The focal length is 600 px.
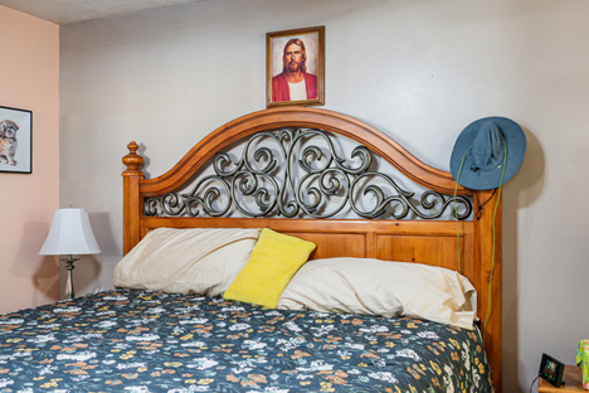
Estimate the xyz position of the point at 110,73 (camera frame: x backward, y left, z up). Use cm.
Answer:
(-393, 123, 82)

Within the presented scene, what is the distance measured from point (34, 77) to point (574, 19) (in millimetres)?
3219

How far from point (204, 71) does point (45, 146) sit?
4.21 feet

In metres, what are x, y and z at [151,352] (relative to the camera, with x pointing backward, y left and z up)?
(-2.00, 0.49, -0.53)

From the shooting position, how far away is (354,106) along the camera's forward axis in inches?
128

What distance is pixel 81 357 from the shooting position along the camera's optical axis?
6.20 ft

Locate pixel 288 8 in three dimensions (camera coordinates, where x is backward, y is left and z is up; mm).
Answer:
(-3408, 39, 1070)

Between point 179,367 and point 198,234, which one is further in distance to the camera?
point 198,234

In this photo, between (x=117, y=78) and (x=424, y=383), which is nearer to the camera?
(x=424, y=383)

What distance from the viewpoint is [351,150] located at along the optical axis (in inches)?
127

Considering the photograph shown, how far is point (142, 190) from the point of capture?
374 cm

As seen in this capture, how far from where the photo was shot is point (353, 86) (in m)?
3.25

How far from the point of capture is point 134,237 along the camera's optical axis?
146 inches

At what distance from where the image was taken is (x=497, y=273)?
9.20 feet

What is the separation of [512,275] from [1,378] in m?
2.23

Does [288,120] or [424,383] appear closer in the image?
[424,383]

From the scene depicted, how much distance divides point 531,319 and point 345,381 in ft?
4.94

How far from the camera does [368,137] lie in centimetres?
312

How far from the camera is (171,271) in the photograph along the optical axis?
123 inches

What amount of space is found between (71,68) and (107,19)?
439mm

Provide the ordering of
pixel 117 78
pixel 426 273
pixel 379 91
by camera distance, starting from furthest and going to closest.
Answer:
1. pixel 117 78
2. pixel 379 91
3. pixel 426 273

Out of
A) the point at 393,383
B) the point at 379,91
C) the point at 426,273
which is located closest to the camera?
the point at 393,383

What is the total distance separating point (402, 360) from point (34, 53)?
10.6 feet
